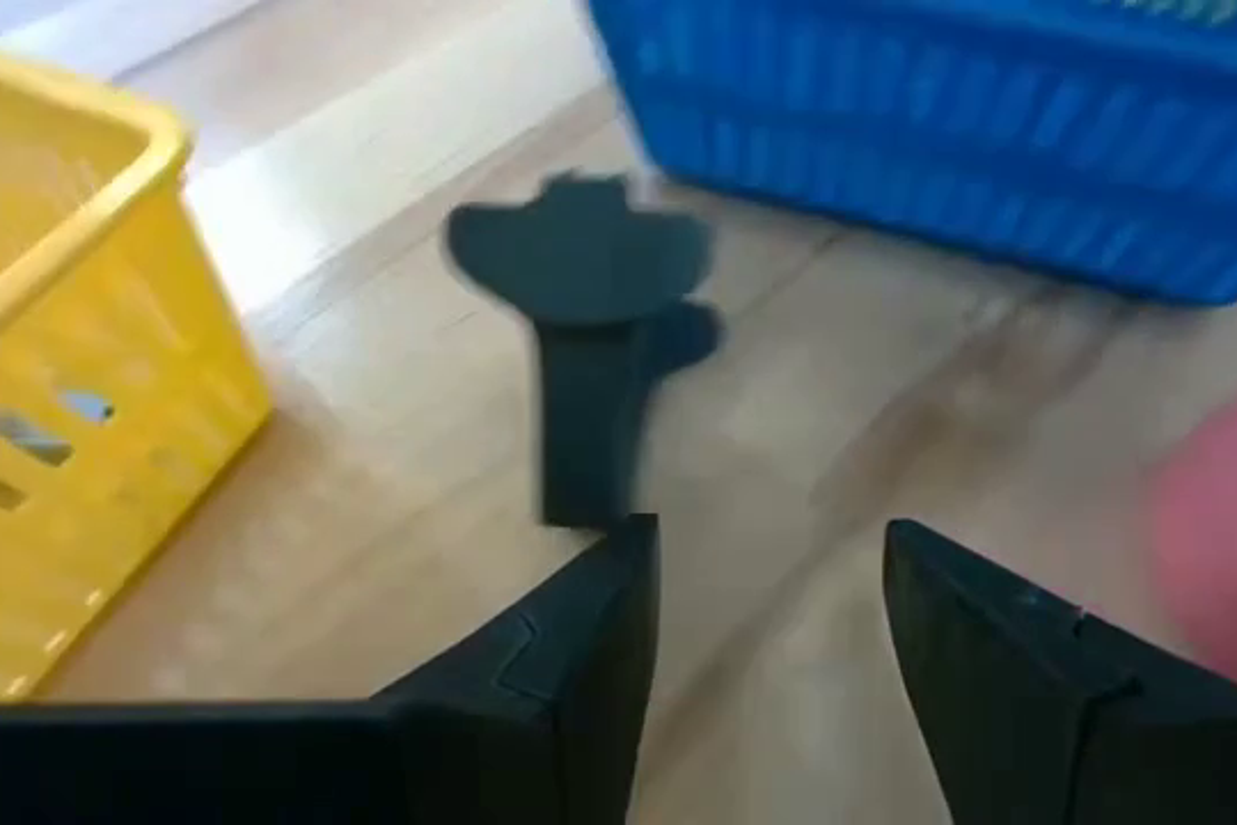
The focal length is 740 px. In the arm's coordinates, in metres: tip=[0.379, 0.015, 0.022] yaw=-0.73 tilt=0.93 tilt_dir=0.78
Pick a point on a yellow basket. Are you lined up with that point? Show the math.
Yellow basket: at (58, 344)
Spot straight below the gripper: (758, 591)
Error right in the image ≈ -0.095 m
Error up in the image ≈ 0.016 m
Image right, in the arm's axes = (cos(yaw), sin(yaw)) = (cos(-0.73), sin(-0.73)) = (0.745, -0.667)
Image up, in the arm's axes = (-sin(yaw), cos(yaw)) = (0.667, 0.745)
Move = error right × image right + error up × image up = -0.095 × (0.745, -0.667) + 0.016 × (0.667, 0.745) = (-0.060, 0.075) m
Goal = tip + move = (0.379, 0.015) + (-0.060, 0.075) = (0.319, 0.090) m
Length of the move = √((-0.060)² + 0.075²) = 0.096 m
Lined up (within 0.02 m)? 0.096 ≥ 0.02, so no
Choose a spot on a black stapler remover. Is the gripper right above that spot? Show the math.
Black stapler remover: at (587, 301)
Spot straight below the gripper: (758, 591)
Error right in the image ≈ -0.028 m
Error up in the image ≈ 0.028 m
Image right, in the arm's axes = (cos(yaw), sin(yaw)) = (cos(-0.73), sin(-0.73)) = (0.745, -0.667)
Image up, in the arm's axes = (-sin(yaw), cos(yaw)) = (0.667, 0.745)
Move = error right × image right + error up × image up = -0.028 × (0.745, -0.667) + 0.028 × (0.667, 0.745) = (-0.002, 0.040) m
Goal = tip + move = (0.379, 0.015) + (-0.002, 0.040) = (0.377, 0.055) m
Length of the move = √((-0.002)² + 0.040²) = 0.040 m
Lined up (within 0.02 m)? 0.040 ≥ 0.02, so no
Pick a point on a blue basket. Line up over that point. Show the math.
Blue basket: at (1043, 115)
Spot straight below the gripper: (758, 591)
Error right in the image ≈ 0.041 m
Error up in the image ≈ 0.059 m
Image right, in the arm's axes = (cos(yaw), sin(yaw)) = (cos(-0.73), sin(-0.73)) = (0.745, -0.667)
Image up, in the arm's axes = (-sin(yaw), cos(yaw)) = (0.667, 0.745)
Move = error right × image right + error up × image up = 0.041 × (0.745, -0.667) + 0.059 × (0.667, 0.745) = (0.070, 0.017) m
Goal = tip + move = (0.379, 0.015) + (0.070, 0.017) = (0.449, 0.032) m
Length of the move = √(0.070² + 0.017²) = 0.072 m
Already lined up (within 0.02 m)? 0.072 ≥ 0.02, so no
